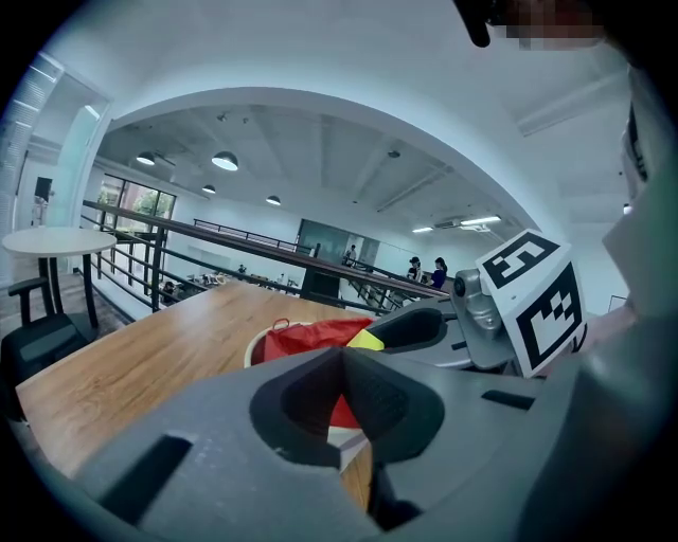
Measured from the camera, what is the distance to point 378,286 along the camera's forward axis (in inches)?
42.58

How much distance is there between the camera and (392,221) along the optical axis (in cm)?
638.2

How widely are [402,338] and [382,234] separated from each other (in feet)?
22.06

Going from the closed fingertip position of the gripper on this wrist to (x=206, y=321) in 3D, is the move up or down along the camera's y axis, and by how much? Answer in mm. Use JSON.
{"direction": "down", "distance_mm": 118}

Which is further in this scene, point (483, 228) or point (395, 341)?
point (483, 228)

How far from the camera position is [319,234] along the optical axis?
6.48 m

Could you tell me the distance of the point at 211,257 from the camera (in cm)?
650.7

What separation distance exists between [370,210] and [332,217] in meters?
1.59

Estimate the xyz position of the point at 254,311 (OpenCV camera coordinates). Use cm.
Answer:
(-33.8, 17.8, 59.7)

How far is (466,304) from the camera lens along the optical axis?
113mm

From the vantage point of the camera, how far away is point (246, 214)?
6059 mm

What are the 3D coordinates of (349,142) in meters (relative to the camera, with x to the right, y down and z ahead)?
(0.250, -2.861, 3.078)

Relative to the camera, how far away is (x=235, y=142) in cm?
341.8

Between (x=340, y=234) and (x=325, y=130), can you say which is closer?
(x=325, y=130)

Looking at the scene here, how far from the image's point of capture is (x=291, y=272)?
690.0 centimetres

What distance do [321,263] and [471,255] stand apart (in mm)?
5975

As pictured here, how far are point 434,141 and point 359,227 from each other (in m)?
5.49

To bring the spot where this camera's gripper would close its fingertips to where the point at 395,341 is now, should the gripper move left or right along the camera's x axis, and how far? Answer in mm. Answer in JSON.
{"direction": "right", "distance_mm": 59}

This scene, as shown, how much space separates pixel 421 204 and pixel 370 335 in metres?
5.86

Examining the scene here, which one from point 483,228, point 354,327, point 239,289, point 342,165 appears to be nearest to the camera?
point 354,327

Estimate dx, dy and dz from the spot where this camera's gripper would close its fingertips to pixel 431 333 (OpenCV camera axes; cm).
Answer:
(9.4, 1.8, 4.3)

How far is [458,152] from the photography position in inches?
37.91

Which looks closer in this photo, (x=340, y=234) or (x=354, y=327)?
(x=354, y=327)

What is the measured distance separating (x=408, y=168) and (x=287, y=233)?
4.95 m

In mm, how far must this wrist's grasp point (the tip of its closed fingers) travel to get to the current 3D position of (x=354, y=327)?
124

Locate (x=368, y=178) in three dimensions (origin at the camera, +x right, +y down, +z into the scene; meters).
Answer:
(0.917, -2.745, 4.464)

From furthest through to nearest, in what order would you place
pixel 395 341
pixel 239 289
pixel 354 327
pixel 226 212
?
pixel 226 212 > pixel 239 289 > pixel 354 327 > pixel 395 341
